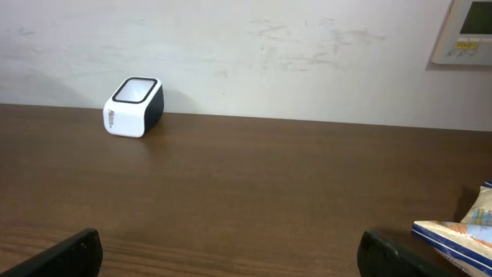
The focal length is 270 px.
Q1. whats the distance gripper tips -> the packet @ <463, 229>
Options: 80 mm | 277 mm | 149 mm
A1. 277 mm

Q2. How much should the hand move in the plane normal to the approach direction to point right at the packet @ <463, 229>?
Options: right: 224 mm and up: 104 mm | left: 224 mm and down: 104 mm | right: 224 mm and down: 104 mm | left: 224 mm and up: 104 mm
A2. right: 224 mm and down: 104 mm

